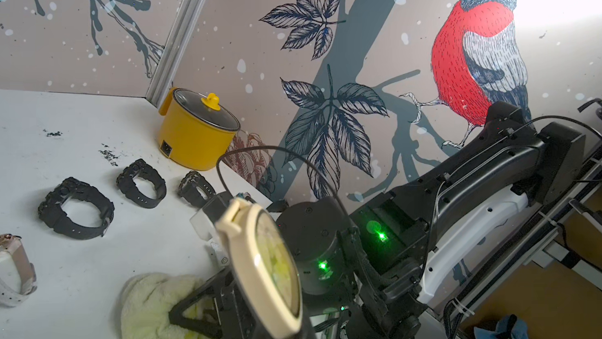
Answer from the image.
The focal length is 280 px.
Question: Going by the picture, should the white-strapped watch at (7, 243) be shifted right or left to make it more off-centre?
Answer: left

Question: If this picture were projected onto a screen, which side would the white-strapped watch be on for the audience in front: left or right?
Answer: left

